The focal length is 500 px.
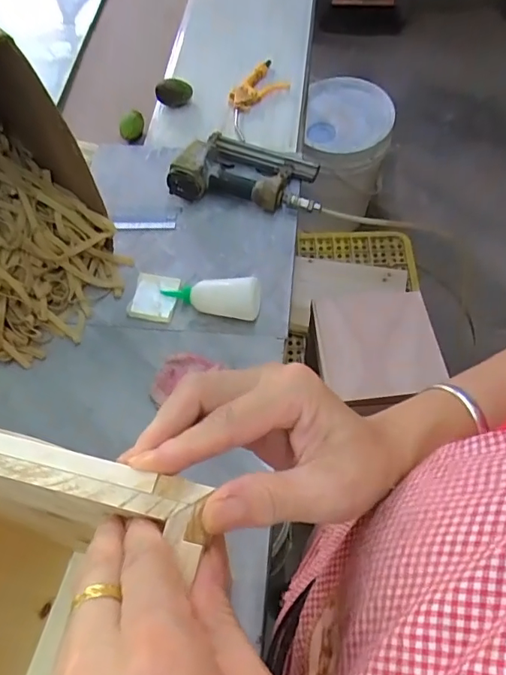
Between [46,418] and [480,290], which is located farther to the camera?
[480,290]

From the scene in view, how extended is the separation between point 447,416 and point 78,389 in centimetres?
57.9

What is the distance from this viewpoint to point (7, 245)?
71.2 cm

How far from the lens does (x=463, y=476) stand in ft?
0.73

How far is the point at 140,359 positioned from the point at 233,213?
30.2 centimetres

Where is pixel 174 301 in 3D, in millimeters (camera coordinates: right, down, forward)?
(-122, -57, 781)

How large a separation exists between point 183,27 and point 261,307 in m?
0.86

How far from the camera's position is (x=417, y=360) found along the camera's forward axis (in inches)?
32.34

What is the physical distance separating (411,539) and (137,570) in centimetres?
11.5

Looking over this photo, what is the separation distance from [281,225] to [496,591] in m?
0.74

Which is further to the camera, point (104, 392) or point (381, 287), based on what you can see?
point (381, 287)

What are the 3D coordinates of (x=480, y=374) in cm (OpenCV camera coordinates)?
(15.2, 2.5, 33.6)

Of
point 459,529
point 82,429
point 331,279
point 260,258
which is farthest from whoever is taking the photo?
point 331,279

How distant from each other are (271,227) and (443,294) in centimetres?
89.7

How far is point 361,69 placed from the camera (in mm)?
2292

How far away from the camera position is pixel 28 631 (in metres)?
0.54

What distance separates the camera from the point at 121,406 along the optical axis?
2.406ft

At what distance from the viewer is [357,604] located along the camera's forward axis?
22.2 cm

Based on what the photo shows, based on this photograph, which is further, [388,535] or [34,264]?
[34,264]

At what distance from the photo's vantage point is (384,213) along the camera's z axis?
159.3 centimetres

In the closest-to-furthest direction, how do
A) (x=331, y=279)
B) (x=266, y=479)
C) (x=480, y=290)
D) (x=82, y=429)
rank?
(x=266, y=479) → (x=82, y=429) → (x=331, y=279) → (x=480, y=290)

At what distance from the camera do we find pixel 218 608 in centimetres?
19.8

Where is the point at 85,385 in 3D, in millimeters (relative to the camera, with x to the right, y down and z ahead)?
(-249, 72, 746)
